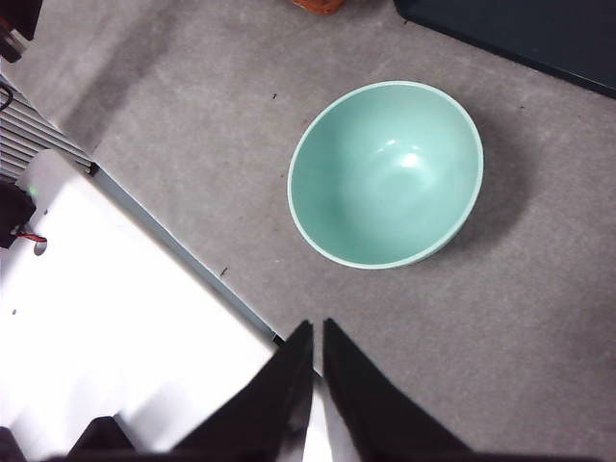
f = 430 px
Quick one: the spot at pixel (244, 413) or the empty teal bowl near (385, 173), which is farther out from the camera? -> The empty teal bowl near (385, 173).
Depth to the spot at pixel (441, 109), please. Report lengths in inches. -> 10.2 inches.
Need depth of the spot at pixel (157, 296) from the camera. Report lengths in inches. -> 14.4 inches.
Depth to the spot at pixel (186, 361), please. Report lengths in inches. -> 13.3 inches.
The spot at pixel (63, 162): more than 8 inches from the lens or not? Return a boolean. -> True
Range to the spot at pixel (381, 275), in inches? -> 11.8 inches.
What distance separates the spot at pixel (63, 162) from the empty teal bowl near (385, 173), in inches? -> 14.0 inches.
